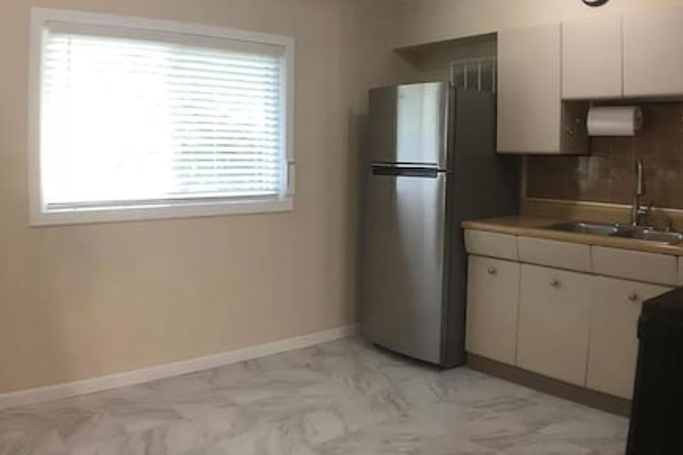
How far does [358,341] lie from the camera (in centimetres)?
448

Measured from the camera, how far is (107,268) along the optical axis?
358cm

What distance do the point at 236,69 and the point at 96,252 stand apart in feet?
4.28

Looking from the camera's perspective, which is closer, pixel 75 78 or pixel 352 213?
pixel 75 78

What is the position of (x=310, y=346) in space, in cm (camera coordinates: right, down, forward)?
(-20, 76, 436)

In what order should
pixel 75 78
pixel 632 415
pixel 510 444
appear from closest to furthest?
1. pixel 632 415
2. pixel 510 444
3. pixel 75 78

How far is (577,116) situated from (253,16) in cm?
196

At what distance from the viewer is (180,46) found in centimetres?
372

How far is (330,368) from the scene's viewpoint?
396 cm

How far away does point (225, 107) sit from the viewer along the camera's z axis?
3932mm

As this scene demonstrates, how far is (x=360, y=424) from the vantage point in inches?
124

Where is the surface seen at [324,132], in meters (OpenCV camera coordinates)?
(-0.11, -0.61, 4.33)

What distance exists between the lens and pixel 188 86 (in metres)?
3.78

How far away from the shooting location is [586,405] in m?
3.36

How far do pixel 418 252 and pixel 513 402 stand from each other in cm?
99

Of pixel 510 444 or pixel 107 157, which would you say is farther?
pixel 107 157

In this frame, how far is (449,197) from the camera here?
3758mm

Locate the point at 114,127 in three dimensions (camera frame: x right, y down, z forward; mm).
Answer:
(-1174, -521, 3551)

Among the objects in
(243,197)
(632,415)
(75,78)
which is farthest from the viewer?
(243,197)

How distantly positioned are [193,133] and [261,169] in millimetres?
495

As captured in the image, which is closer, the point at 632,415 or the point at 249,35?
the point at 632,415

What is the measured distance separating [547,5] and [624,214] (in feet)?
4.08

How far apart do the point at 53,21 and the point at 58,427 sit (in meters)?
1.92
